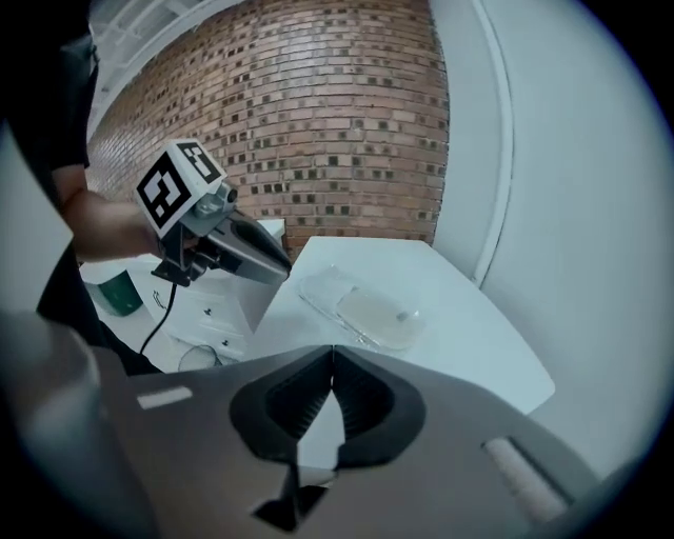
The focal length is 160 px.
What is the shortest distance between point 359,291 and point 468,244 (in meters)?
0.52

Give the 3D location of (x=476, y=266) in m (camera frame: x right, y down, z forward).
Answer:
(0.515, -0.001, 0.464)

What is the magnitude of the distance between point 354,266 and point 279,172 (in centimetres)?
62.9

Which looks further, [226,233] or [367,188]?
[367,188]

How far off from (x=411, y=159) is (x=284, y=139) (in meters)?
0.62

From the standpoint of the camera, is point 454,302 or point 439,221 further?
point 439,221

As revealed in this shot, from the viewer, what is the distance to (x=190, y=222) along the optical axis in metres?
0.11

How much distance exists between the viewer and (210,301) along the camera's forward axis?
530mm

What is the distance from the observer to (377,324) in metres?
0.28

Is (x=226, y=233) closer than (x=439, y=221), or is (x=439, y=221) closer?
(x=226, y=233)

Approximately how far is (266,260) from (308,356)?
0.12 metres

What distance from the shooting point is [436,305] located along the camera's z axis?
1.137ft

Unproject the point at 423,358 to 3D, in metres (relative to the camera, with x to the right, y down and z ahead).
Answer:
(0.153, 0.156, 0.229)

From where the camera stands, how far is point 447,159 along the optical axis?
0.61 metres

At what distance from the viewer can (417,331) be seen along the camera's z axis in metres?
0.28

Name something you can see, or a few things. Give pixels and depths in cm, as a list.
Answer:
- bag (362, 310): 31.5 cm

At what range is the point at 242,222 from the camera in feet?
0.61

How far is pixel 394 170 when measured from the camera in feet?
2.22
